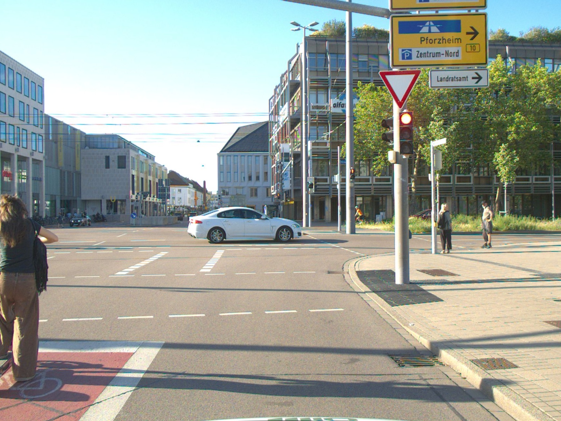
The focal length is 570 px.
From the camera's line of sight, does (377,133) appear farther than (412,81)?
Yes

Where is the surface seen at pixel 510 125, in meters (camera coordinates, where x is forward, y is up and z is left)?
(54.72, 7.87, -22.28)

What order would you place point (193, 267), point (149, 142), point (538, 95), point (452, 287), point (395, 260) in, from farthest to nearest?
1. point (538, 95)
2. point (149, 142)
3. point (395, 260)
4. point (193, 267)
5. point (452, 287)

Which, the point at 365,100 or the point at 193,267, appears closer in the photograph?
the point at 193,267

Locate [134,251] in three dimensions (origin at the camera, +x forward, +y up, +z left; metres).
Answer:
(19.83, -1.36, 5.12)

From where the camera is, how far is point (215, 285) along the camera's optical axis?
429 inches

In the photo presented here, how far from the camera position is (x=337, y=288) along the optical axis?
10.7 metres

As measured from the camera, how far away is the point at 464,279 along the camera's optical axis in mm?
11501

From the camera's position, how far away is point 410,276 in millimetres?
11864

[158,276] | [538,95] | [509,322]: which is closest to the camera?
[509,322]

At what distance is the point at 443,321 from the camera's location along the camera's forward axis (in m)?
7.60

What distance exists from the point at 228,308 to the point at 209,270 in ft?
16.6

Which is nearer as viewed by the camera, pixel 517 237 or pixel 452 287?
pixel 452 287

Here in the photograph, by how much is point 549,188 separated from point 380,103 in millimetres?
26761

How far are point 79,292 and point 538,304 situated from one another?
7.52 m

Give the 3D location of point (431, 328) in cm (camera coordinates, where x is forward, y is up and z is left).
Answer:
(711, -142, -189)

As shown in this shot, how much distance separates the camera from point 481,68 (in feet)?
36.1

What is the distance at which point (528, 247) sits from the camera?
20.2 meters

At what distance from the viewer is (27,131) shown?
79808mm

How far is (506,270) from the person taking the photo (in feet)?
42.7

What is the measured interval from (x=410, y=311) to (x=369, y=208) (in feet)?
224

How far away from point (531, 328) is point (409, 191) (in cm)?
6146

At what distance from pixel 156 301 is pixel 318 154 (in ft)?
192
